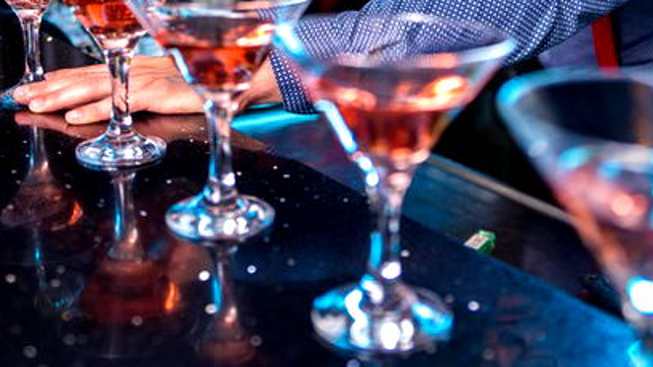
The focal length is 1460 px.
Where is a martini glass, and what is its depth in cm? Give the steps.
Location: (389, 146)
Endpoints: (380, 351), (396, 15)
Apparent size = √((396 − 380)² + (351 − 15)²) = 336 px
True size ≈ 20.6 cm
Depth = focal length × true size ÷ apparent size = 1460 × 20.6 ÷ 336 = 89.5 cm
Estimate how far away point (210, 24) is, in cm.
98.2
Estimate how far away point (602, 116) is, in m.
0.910
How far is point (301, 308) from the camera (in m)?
0.920
